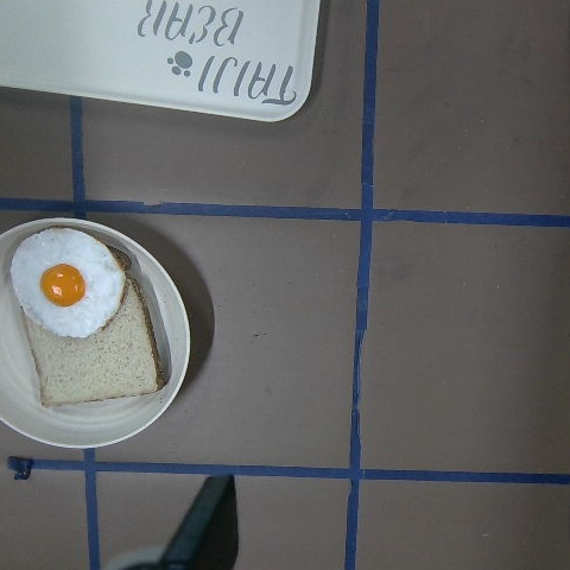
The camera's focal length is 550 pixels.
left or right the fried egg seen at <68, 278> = left
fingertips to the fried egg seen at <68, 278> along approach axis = 294 millimetres
